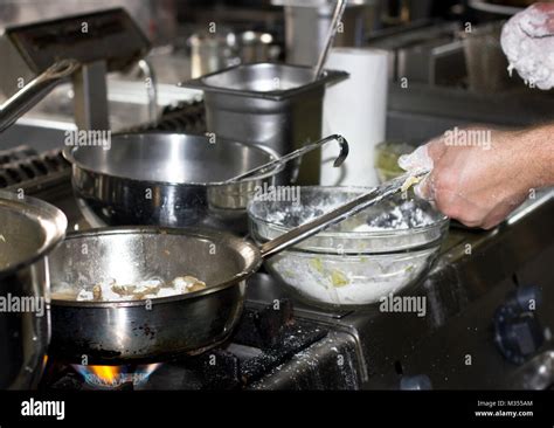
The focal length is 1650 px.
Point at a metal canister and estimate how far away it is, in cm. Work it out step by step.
Position in the image: (268, 108)
Endpoints: (184, 83), (320, 124)
Span in the image = √((320 - 184)² + (124 - 83)²) = 142 px
True span ≈ 20.4 cm
Depth = focal length · true span / span in the image = 1650 · 20.4 / 142 = 237.0 cm
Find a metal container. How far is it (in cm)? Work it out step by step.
Position in the image: (167, 181)
Endpoints: (74, 181), (282, 170)
Span in the image = √((282 - 74)² + (181 - 170)²) = 208 px
True span ≈ 27.4 cm
Depth = focal length · true span / span in the image = 1650 · 27.4 / 208 = 217.4 cm
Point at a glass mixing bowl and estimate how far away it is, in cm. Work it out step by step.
Position in the image: (351, 244)
Endpoints: (253, 237), (440, 247)
Span in the image = √((440 - 253)² + (247 - 237)²) = 187 px
True span ≈ 23.8 cm
Depth = focal length · true span / span in the image = 1650 · 23.8 / 187 = 210.0 cm
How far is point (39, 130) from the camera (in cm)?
308.6
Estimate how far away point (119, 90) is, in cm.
341.7
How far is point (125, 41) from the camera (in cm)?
286.0
